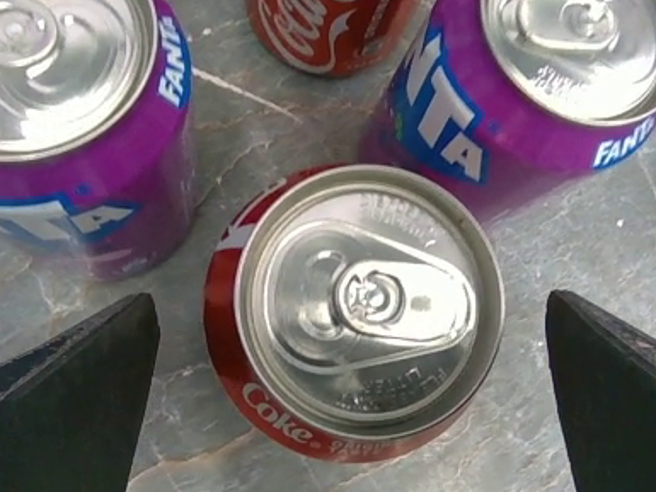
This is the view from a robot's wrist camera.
(1) How wide is the red cola can at (355, 291), so I know how far to open the claw? A rough figure will do.
Solution: 6 cm.
(2) Quick check: how far is the red cola can at (355, 291) from the purple-rimmed can at (540, 74)? A rough figure will do.
Solution: 7 cm.
